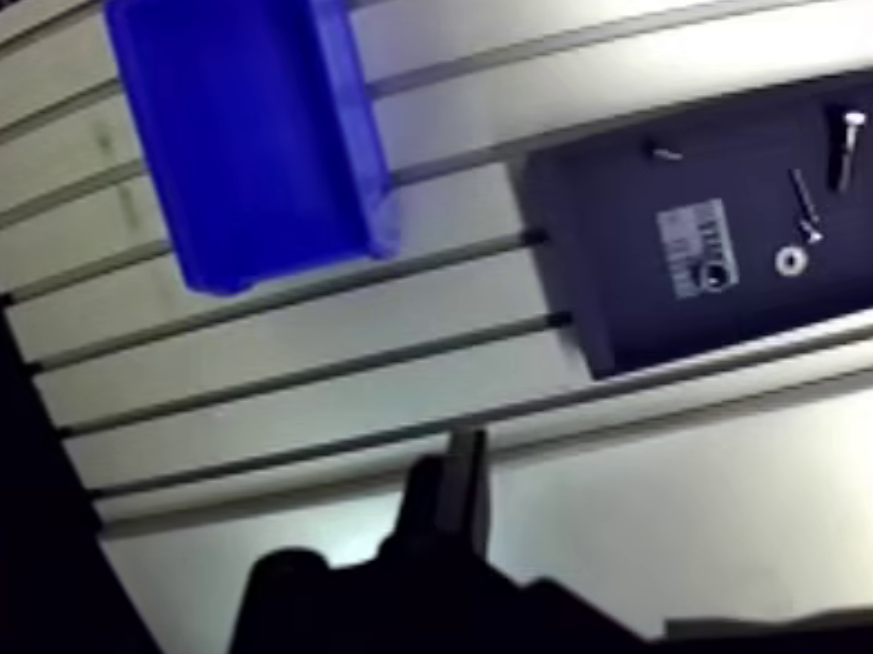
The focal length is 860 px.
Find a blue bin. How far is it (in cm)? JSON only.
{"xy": [232, 119], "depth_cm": 43.3}
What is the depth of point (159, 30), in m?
0.383
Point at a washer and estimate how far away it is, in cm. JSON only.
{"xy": [789, 261], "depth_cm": 46.2}
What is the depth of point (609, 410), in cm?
50.6
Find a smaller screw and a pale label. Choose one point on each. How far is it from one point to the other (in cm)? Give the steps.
Smaller screw: at (805, 199), depth ≈ 44.5 cm
Pale label: at (691, 234), depth ≈ 45.6 cm
Difference across the image ≈ 6.5 cm
Depth difference = 45.6 - 44.5 = 1.1 cm
Distance = sqrt(difference across the image^2 + depth difference^2) = sqrt(6.5^2 + 1.1^2) = 6.6 cm
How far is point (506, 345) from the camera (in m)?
0.489
